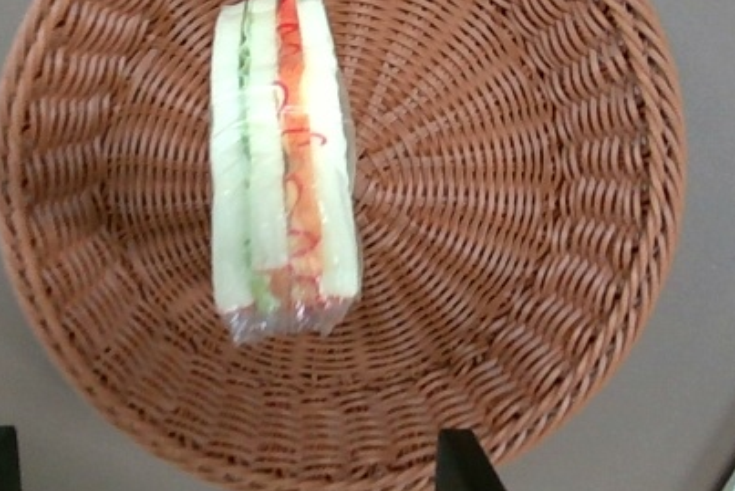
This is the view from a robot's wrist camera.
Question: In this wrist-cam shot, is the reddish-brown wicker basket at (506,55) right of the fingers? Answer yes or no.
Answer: Yes.

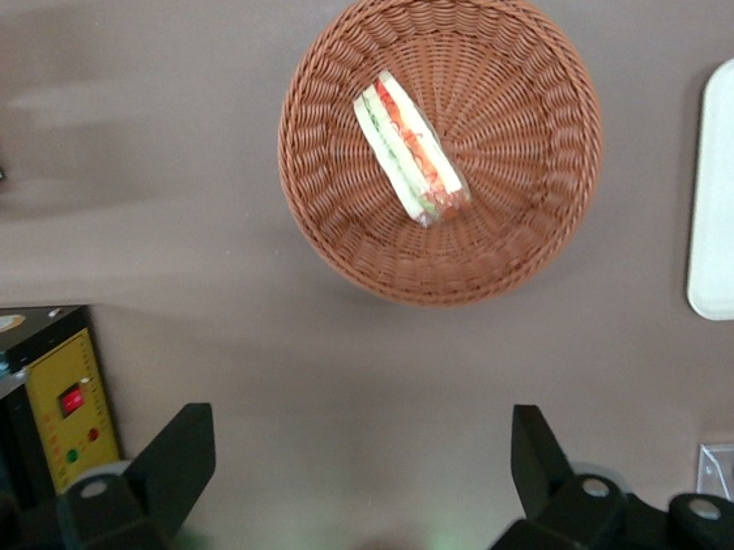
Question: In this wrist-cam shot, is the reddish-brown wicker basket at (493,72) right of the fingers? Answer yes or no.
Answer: Yes.

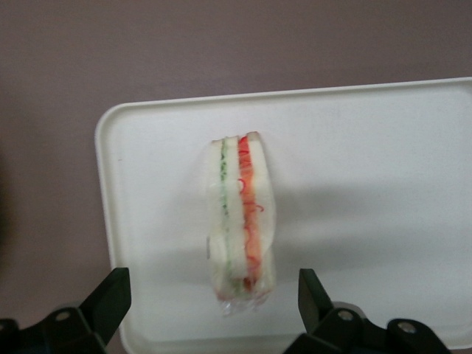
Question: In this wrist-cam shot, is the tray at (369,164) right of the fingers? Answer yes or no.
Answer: Yes.

